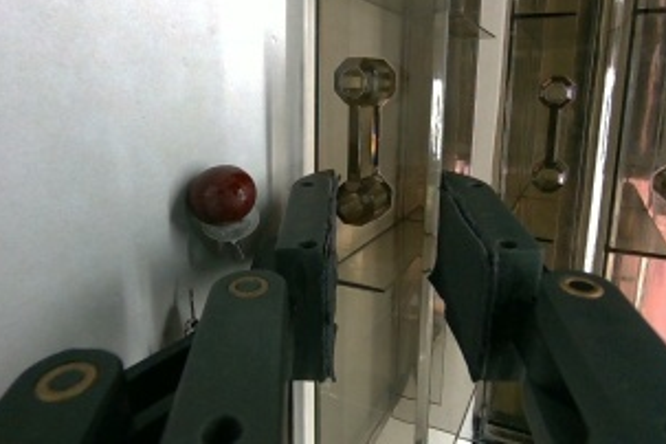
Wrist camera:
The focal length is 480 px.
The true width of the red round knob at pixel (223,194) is 11 mm.
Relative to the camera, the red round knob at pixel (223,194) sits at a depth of 79 mm.
